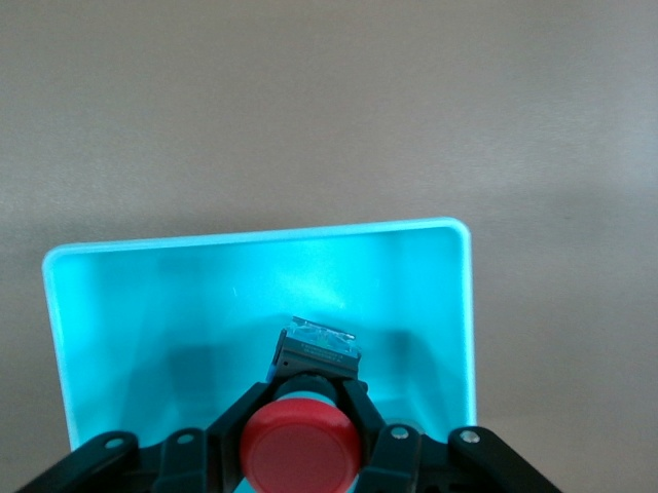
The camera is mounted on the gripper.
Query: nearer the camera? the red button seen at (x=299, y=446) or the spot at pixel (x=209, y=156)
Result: The red button seen at (x=299, y=446)
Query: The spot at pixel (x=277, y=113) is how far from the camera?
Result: 196 millimeters
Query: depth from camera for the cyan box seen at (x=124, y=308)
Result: 173 millimeters
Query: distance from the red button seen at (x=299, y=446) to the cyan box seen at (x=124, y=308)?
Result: 102 millimeters
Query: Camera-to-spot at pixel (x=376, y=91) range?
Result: 197 millimeters
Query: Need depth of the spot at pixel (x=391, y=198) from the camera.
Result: 203 millimeters
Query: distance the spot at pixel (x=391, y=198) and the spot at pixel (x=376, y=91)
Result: 53 millimeters
